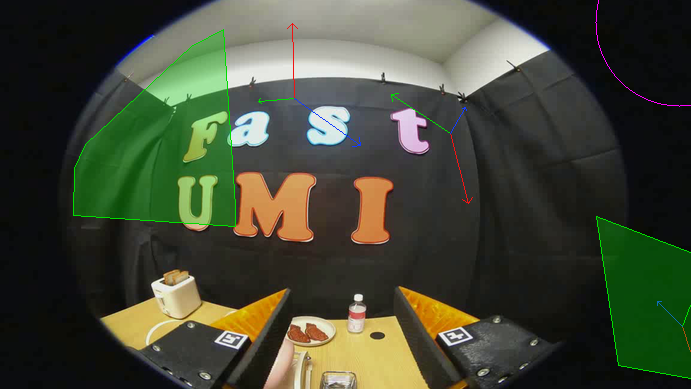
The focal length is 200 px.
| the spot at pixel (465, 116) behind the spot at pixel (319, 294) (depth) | 19.7 cm. |
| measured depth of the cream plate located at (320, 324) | 56.8 cm. |
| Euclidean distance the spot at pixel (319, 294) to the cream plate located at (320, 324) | 15.2 cm. |
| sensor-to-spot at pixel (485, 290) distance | 64.0 cm. |
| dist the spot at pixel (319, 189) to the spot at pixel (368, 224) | 24.7 cm. |
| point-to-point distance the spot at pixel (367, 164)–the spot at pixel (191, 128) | 104.3 cm. |
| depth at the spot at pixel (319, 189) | 77.3 cm. |
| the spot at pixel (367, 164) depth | 79.9 cm. |
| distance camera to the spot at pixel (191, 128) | 83.4 cm. |
